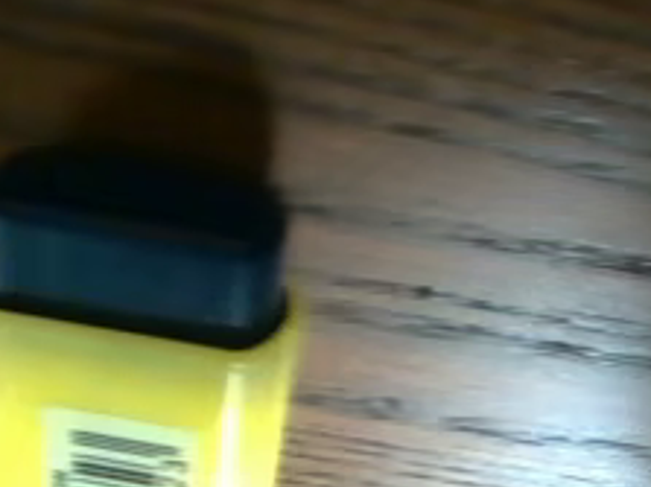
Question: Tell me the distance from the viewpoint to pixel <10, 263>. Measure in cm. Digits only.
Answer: 6.9

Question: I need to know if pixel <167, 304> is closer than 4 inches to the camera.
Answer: Yes.

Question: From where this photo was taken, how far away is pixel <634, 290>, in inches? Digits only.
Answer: 3.1

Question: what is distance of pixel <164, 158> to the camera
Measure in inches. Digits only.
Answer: 3.0

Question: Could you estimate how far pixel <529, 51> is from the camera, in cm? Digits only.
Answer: 6.9

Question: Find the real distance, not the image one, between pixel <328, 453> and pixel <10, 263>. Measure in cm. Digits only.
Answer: 3.7

